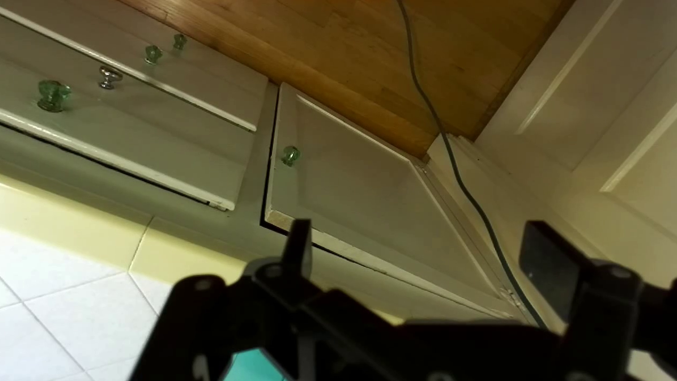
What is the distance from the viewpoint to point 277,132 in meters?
0.77

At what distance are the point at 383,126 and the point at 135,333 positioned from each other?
104.4 centimetres

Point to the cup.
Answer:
(253, 366)

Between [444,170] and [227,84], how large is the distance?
0.72 m

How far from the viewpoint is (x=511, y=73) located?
4.318 ft

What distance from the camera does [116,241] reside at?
0.36 meters

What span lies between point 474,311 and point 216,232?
383 millimetres

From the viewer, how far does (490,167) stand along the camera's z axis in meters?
1.16

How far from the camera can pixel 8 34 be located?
0.55 m

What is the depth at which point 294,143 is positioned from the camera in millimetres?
778

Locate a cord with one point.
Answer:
[448, 149]

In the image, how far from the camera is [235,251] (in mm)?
403

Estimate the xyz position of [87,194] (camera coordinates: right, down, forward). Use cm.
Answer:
(-23.0, 0.4, 36.0)

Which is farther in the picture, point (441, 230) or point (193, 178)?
point (441, 230)

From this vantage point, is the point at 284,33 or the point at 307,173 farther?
the point at 284,33

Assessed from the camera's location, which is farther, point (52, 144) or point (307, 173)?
point (307, 173)

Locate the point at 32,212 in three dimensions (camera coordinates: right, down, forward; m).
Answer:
(-0.266, 0.019, 0.343)

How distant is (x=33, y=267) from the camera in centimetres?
37.2

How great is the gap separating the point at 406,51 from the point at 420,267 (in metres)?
0.84
